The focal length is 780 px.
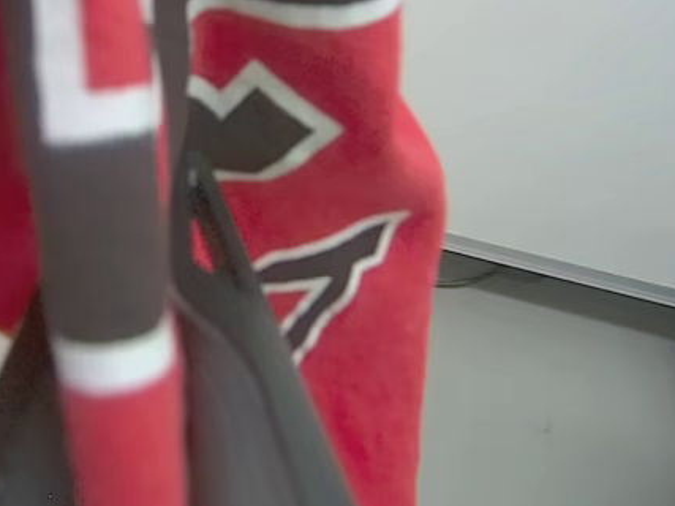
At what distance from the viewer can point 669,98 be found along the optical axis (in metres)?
0.615

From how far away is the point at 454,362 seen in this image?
0.754 metres

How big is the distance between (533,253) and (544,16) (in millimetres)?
234

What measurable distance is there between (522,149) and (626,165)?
3.01 inches

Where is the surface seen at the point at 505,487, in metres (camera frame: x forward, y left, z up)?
(0.677, -0.124, -0.180)

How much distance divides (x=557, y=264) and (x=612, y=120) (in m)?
0.157

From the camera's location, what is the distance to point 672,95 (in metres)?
0.613

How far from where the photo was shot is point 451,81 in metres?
0.634

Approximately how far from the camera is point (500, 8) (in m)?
0.585

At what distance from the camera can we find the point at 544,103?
636mm

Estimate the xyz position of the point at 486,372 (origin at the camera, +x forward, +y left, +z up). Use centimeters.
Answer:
(75.3, -12.6, -10.2)

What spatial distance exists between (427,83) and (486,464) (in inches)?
12.18

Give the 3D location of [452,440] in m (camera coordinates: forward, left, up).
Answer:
(0.697, -0.089, -0.150)

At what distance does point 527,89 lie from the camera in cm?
62.8

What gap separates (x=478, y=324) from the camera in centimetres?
79.2

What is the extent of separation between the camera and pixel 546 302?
0.824m
